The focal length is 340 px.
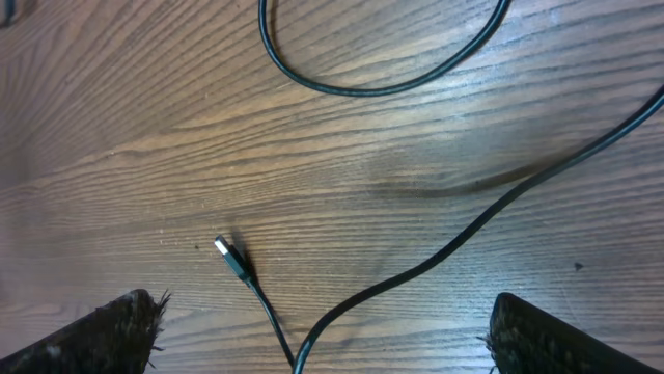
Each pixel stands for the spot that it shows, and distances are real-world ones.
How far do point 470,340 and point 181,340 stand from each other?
0.908 feet

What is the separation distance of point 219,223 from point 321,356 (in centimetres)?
13.2

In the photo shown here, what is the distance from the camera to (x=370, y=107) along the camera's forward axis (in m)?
0.20

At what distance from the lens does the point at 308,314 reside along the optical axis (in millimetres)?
254

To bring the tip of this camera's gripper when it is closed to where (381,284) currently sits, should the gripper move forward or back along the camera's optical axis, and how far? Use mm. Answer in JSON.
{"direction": "forward", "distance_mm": 69}

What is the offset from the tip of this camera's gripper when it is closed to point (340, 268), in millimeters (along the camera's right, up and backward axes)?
(8, -22, -137)

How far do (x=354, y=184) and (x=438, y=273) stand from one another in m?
0.07

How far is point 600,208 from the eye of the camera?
159 mm

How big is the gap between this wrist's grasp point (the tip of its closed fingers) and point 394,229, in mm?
120

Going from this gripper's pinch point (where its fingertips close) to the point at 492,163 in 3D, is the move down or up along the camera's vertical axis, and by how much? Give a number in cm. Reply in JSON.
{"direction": "up", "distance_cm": 4.6}

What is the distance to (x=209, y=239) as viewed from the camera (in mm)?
283

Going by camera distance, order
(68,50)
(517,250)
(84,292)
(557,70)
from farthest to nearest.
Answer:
(84,292) > (68,50) > (517,250) > (557,70)

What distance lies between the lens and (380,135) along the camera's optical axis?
0.651 ft

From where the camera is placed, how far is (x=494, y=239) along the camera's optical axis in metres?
0.18

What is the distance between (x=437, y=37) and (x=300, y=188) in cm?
12.3

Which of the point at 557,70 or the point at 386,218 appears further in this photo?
the point at 386,218

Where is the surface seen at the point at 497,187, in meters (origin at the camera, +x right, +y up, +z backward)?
(0.089, -0.001, -0.177)

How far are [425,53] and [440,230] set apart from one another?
0.10m

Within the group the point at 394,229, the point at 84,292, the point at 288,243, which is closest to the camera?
the point at 394,229

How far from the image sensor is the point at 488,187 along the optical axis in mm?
179

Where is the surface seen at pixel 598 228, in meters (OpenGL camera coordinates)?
(0.130, -0.021, -0.161)

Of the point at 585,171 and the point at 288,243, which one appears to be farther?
the point at 288,243

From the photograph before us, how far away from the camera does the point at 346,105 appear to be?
203 millimetres

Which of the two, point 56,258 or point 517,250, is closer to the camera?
point 517,250

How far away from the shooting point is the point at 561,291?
0.17 metres

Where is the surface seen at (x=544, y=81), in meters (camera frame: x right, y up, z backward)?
(0.102, 0.049, -0.157)

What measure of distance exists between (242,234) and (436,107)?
0.17m
